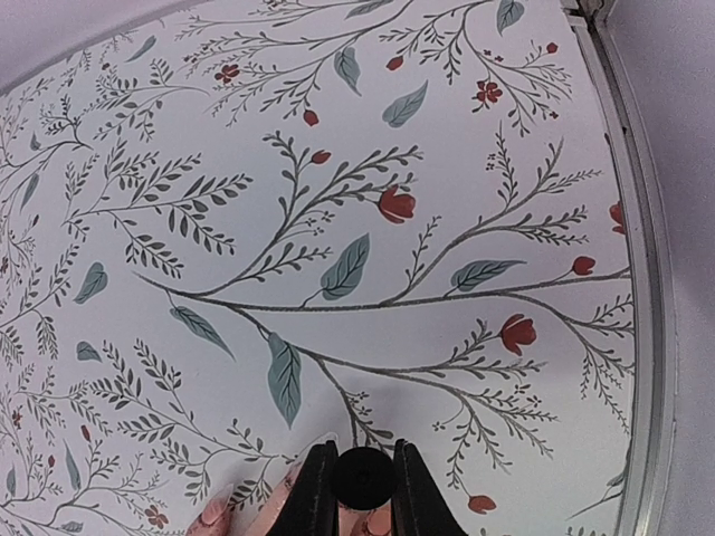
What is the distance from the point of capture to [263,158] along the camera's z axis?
6.91 inches

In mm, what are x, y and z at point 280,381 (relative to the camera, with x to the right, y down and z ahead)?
(-33, 49, 155)

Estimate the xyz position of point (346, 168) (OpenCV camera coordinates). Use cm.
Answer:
(-0.5, -4.4, 16.8)

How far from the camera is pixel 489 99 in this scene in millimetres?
163

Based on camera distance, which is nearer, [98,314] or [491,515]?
[491,515]

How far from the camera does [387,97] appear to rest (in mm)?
171

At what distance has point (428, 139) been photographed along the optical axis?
16.4cm

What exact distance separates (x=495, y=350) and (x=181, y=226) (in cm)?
15.7

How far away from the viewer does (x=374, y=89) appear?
0.568 ft

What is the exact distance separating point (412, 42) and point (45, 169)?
265 mm

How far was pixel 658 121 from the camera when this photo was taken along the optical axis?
179 mm

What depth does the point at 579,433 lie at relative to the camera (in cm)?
13.2

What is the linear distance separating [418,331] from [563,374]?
0.065 m

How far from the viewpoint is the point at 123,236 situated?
182 millimetres

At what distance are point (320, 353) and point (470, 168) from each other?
0.103m

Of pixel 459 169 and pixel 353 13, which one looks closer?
pixel 459 169

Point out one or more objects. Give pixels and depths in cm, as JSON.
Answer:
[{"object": "nails", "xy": [218, 509], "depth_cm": 13.5}, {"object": "small black cap", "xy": [363, 482], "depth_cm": 7.3}]
